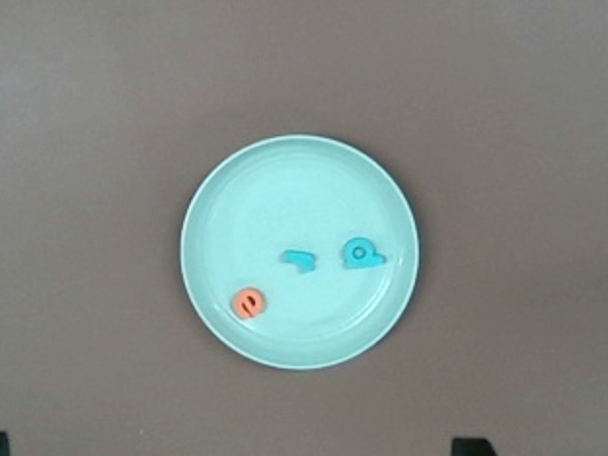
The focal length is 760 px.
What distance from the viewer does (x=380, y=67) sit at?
0.628 metres

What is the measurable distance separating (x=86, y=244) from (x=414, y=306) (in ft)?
0.953

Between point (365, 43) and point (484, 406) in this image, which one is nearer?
point (365, 43)

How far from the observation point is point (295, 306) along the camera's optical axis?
661 mm

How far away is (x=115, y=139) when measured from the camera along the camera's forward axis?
0.642 metres

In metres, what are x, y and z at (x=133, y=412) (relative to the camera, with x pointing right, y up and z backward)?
(-0.154, -0.165, -0.685)

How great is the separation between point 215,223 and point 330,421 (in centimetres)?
20.5

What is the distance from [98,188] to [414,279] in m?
0.281

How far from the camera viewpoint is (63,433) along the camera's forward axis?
2.262ft

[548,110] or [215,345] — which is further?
[215,345]

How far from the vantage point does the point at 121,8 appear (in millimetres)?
623

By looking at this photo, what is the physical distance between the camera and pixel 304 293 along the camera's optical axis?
660 mm

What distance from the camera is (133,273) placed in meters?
0.663

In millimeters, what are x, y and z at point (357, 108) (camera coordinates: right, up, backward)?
(45, 102, -634)

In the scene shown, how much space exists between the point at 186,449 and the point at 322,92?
34.1cm

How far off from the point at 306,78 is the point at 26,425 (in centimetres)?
40.2

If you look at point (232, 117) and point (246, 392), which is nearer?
point (232, 117)

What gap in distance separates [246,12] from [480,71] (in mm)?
202

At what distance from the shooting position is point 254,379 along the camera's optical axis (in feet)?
2.220

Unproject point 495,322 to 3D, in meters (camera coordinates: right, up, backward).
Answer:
(0.166, -0.081, -0.663)

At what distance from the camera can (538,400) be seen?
67.5cm
